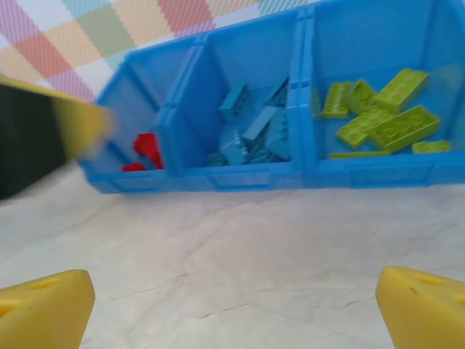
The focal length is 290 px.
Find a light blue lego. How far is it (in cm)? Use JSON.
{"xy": [237, 97], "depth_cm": 44.2}
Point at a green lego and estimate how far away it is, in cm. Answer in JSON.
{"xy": [404, 87], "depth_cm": 35.2}
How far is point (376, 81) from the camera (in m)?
0.401
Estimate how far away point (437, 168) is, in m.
0.250
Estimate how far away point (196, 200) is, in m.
0.388
